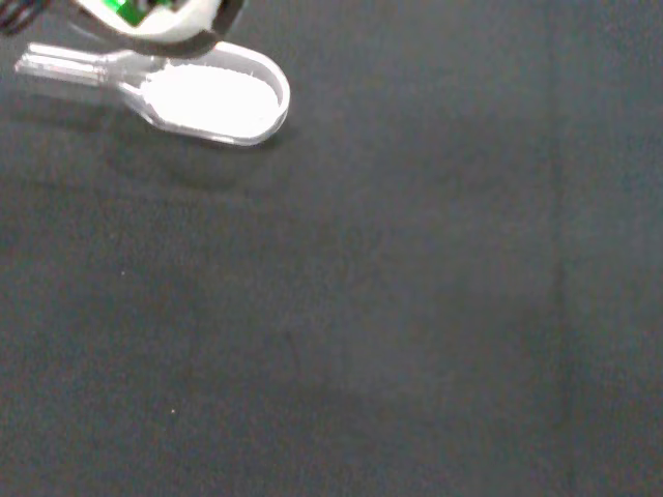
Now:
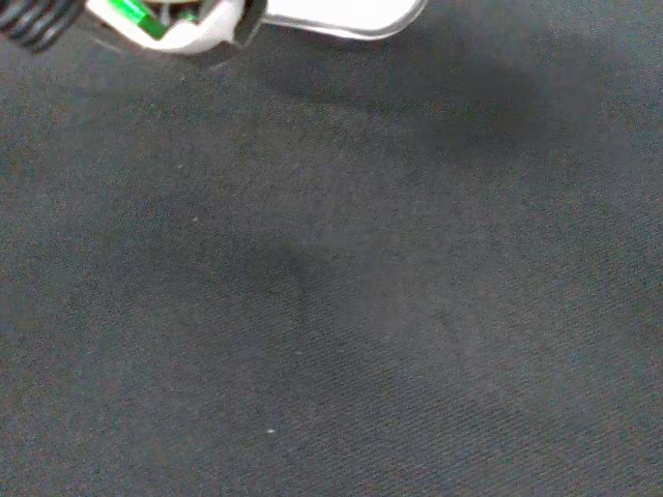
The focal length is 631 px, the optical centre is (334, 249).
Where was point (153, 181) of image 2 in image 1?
[93, 248]
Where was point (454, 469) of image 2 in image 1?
[289, 428]
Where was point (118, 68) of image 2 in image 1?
[66, 166]
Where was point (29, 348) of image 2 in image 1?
[10, 365]
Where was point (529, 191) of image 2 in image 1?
[349, 250]
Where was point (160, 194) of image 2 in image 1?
[98, 256]
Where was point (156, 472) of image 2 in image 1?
[98, 440]
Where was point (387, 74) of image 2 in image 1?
[259, 169]
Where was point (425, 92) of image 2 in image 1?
[284, 182]
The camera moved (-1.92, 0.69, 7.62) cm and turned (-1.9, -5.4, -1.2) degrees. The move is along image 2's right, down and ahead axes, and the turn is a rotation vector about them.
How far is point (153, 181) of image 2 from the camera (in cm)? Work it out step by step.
Match in image 1: (93, 248)
Lens distortion: small
Without the rotation = (93, 248) rotated by (1.9, 5.4, 1.2) degrees = (159, 223)
Shift in y = 223 - 181 = 42 px
Pixels from centre = 223 - 249 = -26 px
Depth = (focal length * move down - pixels from centre * move ahead) / shift = (631 * 0.69 - (-26) * 7.62) / 42 = (435.39 - (-198.12)) / 42 = 633.51 / 42 = 15.1 cm
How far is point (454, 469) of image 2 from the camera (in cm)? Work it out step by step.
Match in image 1: (289, 428)
Lens distortion: small
Without the rotation = (289, 428) rotated by (1.9, 5.4, 1.2) degrees = (345, 405)
Shift in x = 345 - 454 = -109 px
Pixels from centre = 345 - 334 = 11 px
Depth = (focal length * move right - pixels from centre * move ahead) / shift = (631 * (-1.92) - 11 * 7.62) / (-109) = (-1211.52 - 83.82) / (-109) = -1295.34 / (-109) = 11.9 cm
